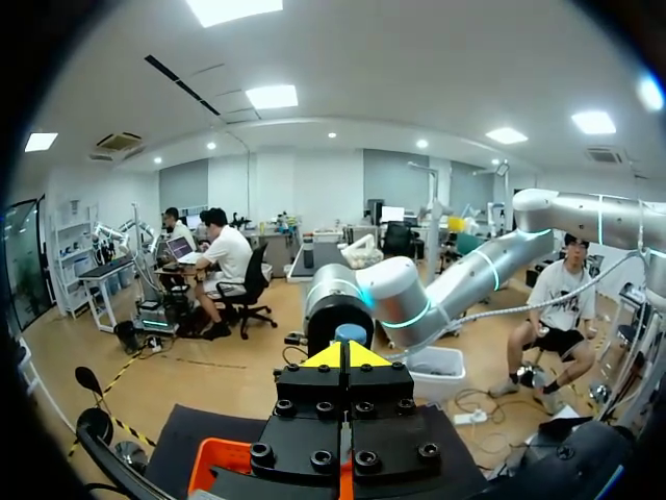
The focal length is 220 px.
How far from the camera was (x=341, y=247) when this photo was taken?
2174mm

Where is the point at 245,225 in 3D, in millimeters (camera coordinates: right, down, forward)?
(-1956, -687, 4080)

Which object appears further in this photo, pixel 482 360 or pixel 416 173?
pixel 416 173

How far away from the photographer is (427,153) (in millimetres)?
4658

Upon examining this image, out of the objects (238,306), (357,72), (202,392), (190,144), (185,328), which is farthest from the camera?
(190,144)

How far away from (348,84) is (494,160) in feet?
14.182

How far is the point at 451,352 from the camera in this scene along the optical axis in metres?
1.307

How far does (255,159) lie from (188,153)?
159.0 cm

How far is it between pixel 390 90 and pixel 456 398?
3.103 metres

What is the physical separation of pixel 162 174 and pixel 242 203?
2658mm

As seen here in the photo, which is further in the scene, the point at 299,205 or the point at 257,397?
the point at 299,205

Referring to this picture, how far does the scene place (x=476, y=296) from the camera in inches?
14.98

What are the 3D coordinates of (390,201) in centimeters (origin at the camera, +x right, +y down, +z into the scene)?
(114.3, -139.6, 508.6)

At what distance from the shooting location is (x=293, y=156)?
435.2cm

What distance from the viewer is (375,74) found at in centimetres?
168.0

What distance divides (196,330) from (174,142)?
3099 mm

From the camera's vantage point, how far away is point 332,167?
4.640 m

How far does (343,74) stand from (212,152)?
359.7cm

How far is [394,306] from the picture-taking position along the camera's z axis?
358 mm

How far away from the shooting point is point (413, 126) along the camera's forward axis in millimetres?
3078

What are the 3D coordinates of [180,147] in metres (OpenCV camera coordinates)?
(-3.060, -2.121, 2.915)

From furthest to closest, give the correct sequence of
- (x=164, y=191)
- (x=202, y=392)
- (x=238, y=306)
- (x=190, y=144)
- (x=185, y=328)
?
(x=164, y=191) → (x=190, y=144) → (x=238, y=306) → (x=185, y=328) → (x=202, y=392)
